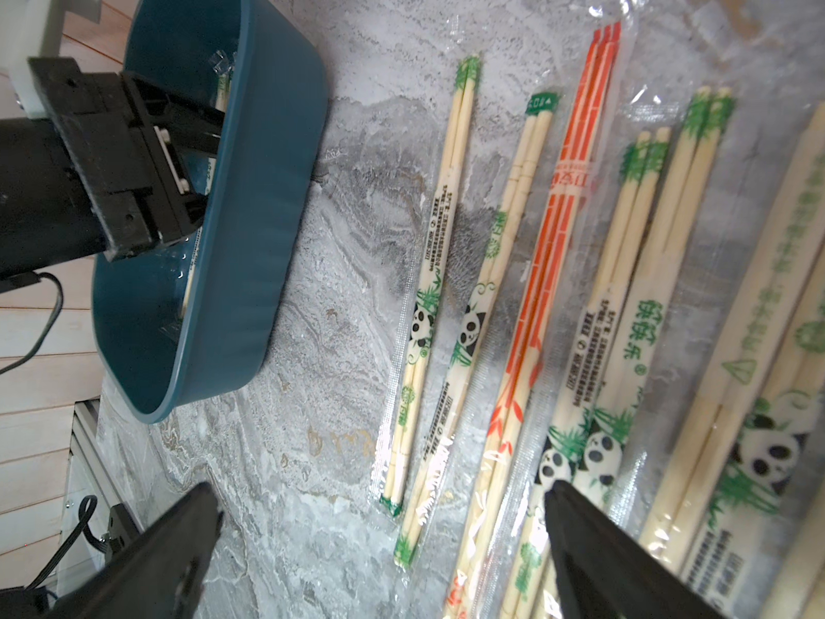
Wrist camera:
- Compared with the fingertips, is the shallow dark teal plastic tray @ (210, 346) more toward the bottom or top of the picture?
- Top
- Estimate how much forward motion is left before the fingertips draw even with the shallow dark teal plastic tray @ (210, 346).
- 3.9 inches
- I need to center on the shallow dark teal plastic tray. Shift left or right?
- Left
